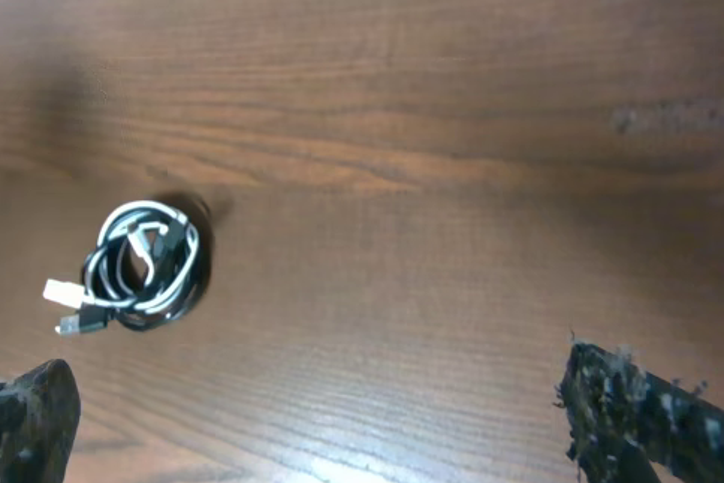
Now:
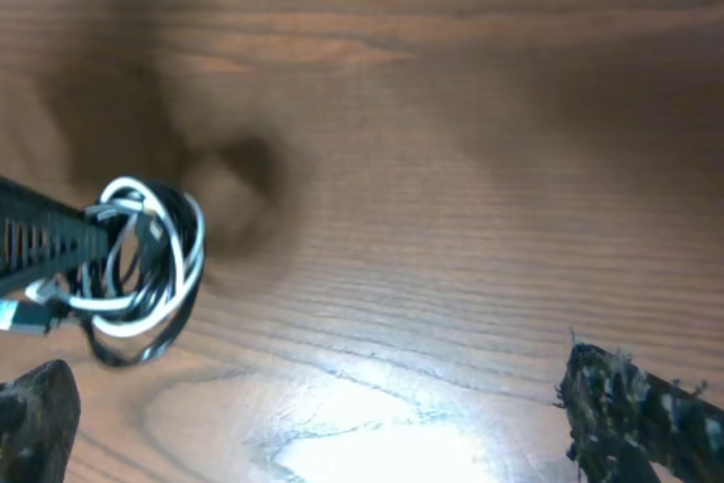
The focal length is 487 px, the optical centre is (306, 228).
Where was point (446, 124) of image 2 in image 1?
[443, 252]
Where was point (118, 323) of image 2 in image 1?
moved
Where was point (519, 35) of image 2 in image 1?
[509, 179]
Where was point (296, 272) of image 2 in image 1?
[298, 379]
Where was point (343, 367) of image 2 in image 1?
[338, 477]
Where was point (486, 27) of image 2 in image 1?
[480, 170]
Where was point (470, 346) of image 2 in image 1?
[461, 466]
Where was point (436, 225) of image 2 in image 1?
[431, 344]
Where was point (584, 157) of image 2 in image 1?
[566, 294]
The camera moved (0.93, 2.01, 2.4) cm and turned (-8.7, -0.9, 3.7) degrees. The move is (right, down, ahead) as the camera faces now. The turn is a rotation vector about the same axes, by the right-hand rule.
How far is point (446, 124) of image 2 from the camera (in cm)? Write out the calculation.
In image 1: (443, 252)
Lens distortion: small
Corrected for the turn = (443, 252) rotated by (8.7, 0.9, -3.7) degrees = (451, 169)
Shift in y = 169 − 124 = 45 px
Pixels from centre = 169 − 228 = -59 px
Depth = (focal length × move down − pixels from centre × move ahead) / shift = (487 × 2.01 − (-59) × 2.4) / 45 = (978.87 − (-141.6)) / 45 = 1120.47 / 45 = 24.9 cm
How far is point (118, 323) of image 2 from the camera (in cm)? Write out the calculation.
In image 1: it moved, so can't triangulate
Depth ≈ 22.9 cm
